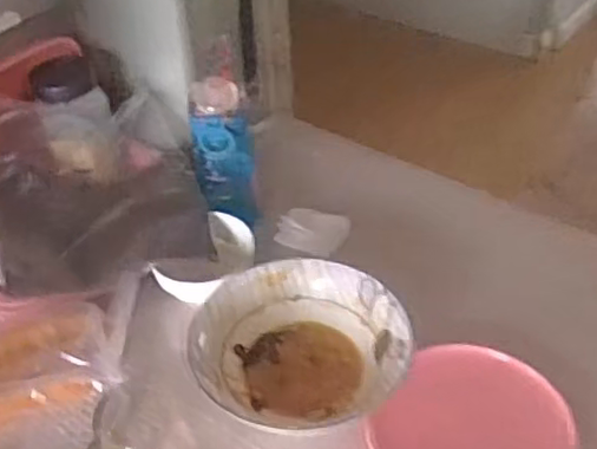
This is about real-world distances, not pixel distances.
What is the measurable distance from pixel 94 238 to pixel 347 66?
1.567 metres

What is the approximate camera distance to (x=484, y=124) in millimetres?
2158

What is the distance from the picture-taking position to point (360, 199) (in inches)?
39.70

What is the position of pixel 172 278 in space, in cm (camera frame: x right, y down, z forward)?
(-13.5, 5.8, 79.5)

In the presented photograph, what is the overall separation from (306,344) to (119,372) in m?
0.192

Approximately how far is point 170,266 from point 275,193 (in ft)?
0.790

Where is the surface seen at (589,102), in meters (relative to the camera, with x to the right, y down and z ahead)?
(0.521, -0.217, 1.383)

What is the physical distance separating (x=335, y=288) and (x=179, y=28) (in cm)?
34.4

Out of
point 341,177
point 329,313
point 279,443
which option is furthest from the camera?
point 341,177

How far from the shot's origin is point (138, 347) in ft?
2.560

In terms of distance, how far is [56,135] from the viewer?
2.783ft

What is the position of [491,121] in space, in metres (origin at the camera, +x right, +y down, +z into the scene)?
(0.537, -0.285, 2.138)

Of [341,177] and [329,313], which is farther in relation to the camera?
[341,177]

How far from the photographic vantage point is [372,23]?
2223mm

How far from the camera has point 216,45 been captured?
0.956 metres

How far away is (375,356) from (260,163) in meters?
0.399

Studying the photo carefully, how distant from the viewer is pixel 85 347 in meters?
0.736

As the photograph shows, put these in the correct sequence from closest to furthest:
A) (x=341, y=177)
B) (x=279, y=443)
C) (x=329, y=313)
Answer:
(x=279, y=443)
(x=329, y=313)
(x=341, y=177)

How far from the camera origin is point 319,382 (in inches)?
27.94

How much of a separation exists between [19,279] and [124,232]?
132mm

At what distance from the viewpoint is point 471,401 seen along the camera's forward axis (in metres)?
0.652

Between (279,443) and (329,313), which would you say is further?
(329,313)
